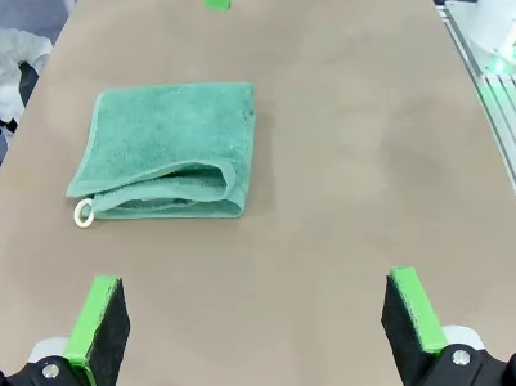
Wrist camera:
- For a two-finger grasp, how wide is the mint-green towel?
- 7.6in
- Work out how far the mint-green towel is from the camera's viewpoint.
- 20.1in
